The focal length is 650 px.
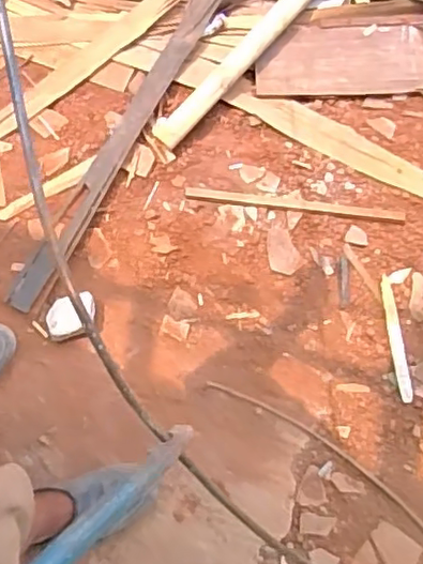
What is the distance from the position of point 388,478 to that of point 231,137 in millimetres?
792

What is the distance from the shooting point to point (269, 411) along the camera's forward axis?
1.33m

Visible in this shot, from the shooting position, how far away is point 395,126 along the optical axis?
1.51 meters

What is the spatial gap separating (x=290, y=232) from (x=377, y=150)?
30.2 centimetres

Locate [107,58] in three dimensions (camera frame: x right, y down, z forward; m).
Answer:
(-0.246, -0.535, 1.504)

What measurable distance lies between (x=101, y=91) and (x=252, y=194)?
429mm

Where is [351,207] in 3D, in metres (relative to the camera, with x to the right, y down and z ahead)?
(0.315, -0.173, 1.461)

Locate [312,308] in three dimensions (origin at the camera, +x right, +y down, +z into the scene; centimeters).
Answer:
(21.1, 5.1, 139.0)

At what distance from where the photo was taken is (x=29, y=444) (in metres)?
1.28

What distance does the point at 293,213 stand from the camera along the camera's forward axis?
1.45 metres

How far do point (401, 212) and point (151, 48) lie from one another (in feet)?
2.28

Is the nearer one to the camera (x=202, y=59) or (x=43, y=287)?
(x=43, y=287)

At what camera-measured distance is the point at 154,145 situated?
4.779 feet

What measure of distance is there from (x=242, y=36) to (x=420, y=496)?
1.08 m

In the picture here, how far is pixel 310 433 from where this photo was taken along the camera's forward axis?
1330 millimetres

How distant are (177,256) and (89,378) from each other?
30.8 cm

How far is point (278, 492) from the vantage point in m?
1.30

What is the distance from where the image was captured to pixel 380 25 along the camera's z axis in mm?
1545

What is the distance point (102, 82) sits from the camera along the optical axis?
1.49 meters
